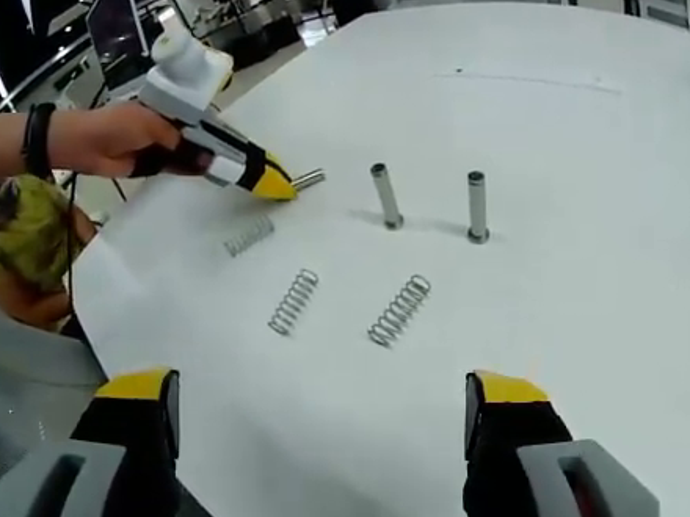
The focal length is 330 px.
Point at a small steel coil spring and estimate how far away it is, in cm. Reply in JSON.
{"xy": [262, 226], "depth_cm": 33.2}
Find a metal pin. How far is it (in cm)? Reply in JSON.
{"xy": [391, 213], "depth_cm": 26.1}
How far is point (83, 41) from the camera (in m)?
4.116
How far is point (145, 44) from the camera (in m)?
0.438
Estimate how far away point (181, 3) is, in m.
4.575
